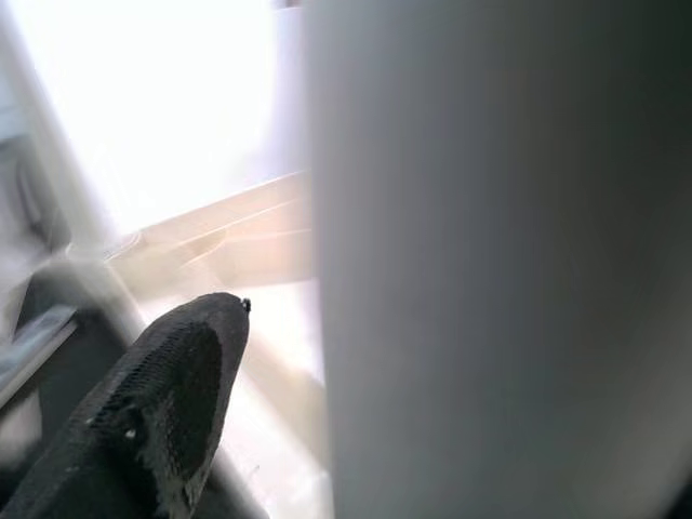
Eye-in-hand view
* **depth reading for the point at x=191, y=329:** 7.5 cm.
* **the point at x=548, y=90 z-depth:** 8.5 cm.
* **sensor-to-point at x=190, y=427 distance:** 7.4 cm.
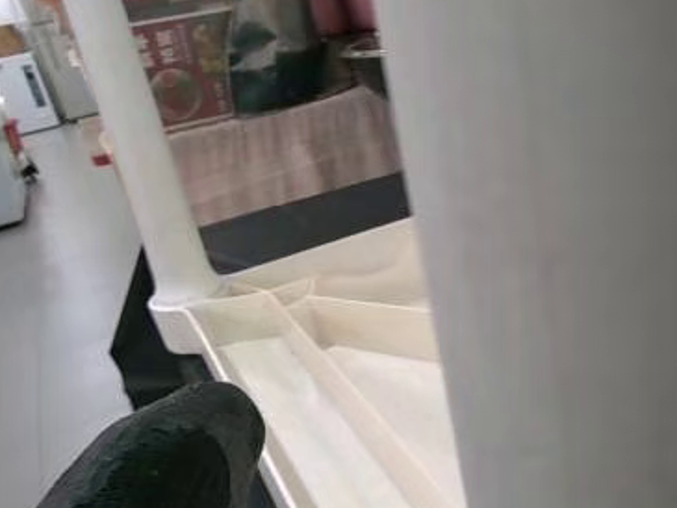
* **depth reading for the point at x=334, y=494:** 29.2 cm.
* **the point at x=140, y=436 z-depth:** 8.2 cm.
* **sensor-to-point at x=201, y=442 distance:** 8.4 cm.
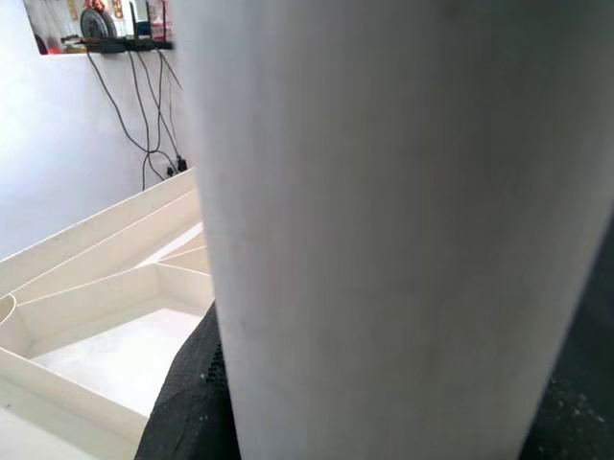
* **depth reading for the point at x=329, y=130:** 4.4 cm.
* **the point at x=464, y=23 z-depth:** 3.9 cm.
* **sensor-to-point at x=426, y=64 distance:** 4.0 cm.
